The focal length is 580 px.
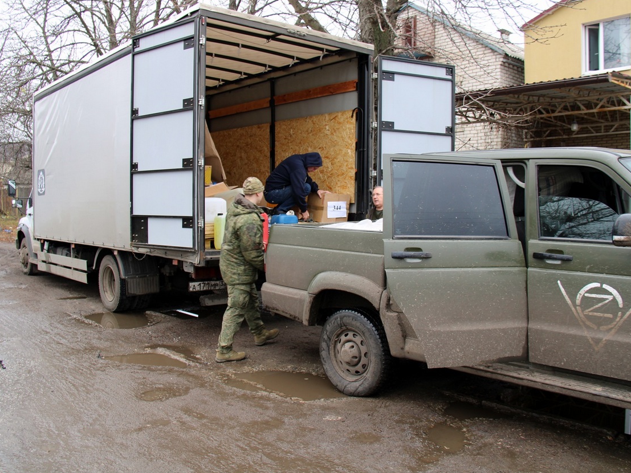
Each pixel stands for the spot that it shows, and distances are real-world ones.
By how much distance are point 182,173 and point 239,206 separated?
0.96 metres

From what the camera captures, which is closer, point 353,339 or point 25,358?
point 353,339

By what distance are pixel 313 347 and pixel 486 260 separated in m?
2.91

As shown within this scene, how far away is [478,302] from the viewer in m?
4.02

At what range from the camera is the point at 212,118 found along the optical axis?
36.1 ft

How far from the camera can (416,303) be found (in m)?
4.04

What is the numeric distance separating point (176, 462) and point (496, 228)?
2698 millimetres

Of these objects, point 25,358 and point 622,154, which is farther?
point 25,358

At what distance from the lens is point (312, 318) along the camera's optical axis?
506cm

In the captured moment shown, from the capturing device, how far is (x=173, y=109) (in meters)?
6.40

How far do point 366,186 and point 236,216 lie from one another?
9.27 ft

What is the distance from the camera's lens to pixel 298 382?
17.2 feet

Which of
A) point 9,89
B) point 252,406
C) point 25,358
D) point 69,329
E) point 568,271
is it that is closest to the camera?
point 568,271

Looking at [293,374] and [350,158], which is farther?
[350,158]

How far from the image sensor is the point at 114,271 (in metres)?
8.06

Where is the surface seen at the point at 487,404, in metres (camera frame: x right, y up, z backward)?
(1.37, -1.34, -4.64)

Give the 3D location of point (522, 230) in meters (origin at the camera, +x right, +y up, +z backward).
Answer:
(1.49, 0.04, -4.20)

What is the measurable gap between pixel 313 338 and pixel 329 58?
13.2ft

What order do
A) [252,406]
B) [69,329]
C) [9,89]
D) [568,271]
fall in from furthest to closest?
[9,89] → [69,329] → [252,406] → [568,271]

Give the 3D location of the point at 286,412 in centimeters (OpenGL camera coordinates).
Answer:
(-22, -137, -450)

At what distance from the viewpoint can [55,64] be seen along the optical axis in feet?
62.1

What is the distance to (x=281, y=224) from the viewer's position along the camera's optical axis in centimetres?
559

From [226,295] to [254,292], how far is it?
3.25ft
